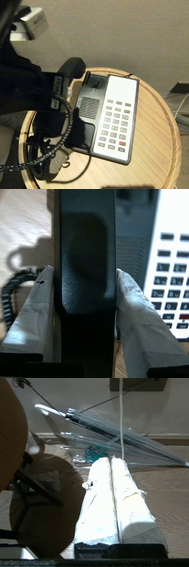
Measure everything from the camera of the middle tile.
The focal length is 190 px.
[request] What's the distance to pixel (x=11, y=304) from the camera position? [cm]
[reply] Somewhere near 23.5 cm.
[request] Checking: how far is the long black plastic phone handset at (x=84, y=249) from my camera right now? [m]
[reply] I'd estimate 0.094 m.
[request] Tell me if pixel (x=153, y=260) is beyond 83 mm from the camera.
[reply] Yes.
